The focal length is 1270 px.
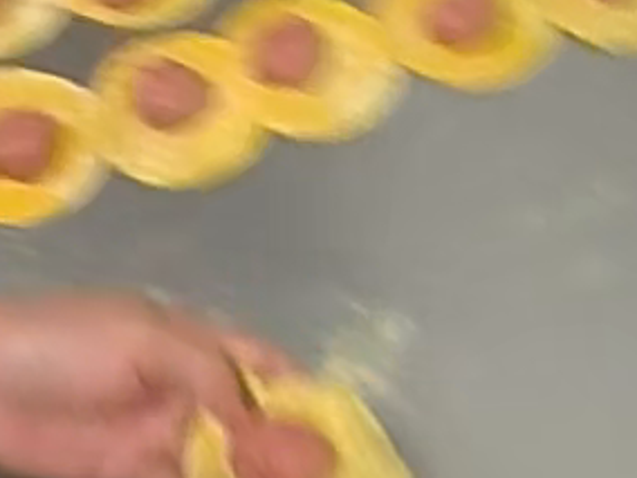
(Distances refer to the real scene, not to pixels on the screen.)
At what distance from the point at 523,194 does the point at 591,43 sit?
96 mm

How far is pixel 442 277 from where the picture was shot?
0.58m

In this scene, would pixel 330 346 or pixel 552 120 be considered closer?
pixel 330 346

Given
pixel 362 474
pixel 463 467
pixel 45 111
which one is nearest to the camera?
pixel 362 474

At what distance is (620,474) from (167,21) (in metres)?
0.30

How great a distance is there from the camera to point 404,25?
2.105ft

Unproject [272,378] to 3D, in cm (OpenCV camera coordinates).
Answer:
(-1.6, 4.9, 45.4)

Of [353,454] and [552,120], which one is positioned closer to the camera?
[353,454]

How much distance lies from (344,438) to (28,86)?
26.7 cm

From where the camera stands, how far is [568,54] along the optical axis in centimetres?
64.9

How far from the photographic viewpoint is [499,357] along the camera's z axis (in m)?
0.57

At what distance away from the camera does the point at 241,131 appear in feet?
2.01

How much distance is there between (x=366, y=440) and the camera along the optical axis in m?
0.45

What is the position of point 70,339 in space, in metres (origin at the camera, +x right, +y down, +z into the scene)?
(-0.082, 0.033, 0.414)

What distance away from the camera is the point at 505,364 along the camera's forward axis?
1.880ft

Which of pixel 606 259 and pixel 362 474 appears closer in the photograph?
pixel 362 474

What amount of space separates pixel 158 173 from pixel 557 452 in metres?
0.22

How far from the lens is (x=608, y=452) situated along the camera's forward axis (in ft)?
1.88

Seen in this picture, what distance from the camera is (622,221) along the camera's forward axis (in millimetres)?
624

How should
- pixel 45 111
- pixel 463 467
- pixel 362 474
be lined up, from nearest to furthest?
pixel 362 474, pixel 463 467, pixel 45 111

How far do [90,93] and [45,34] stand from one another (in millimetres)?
44

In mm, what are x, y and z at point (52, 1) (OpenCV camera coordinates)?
(-135, -121, 641)
